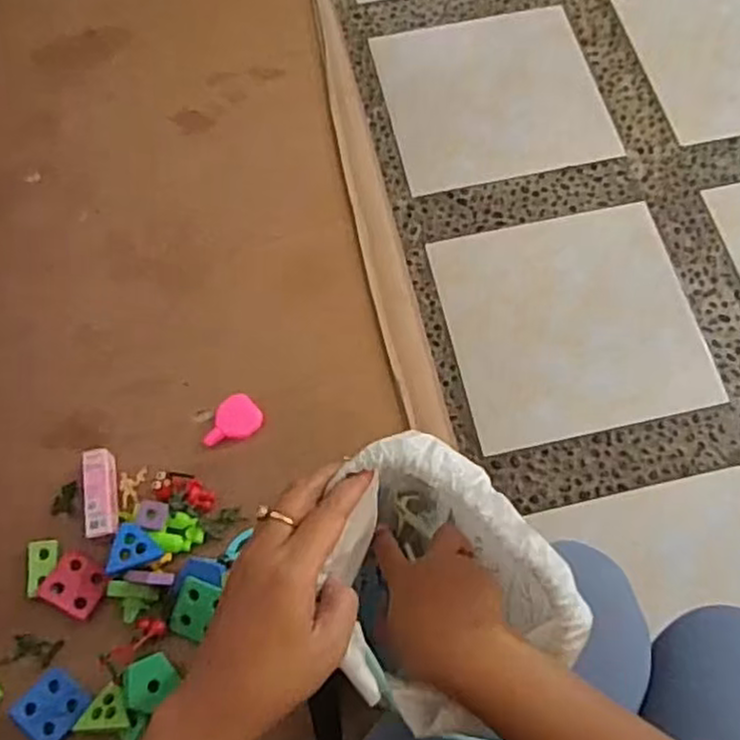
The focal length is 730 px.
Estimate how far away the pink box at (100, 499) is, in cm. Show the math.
Edge pixels: (97, 448), (103, 536)
Real size ≈ 8.5 cm
Size in the image = sqrt((103 - 97)^2 + (536 - 448)^2) = 88 px
Depth = focal length * real size / size in the image = 730 * 8.5 / 88 = 70.5 cm
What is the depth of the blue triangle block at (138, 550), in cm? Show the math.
Edge pixels: (109, 552), (163, 552)
Real size ≈ 5.1 cm
Size in the image = 163 - 109 = 54 px
Depth = focal length * real size / size in the image = 730 * 5.1 / 54 = 68.9 cm
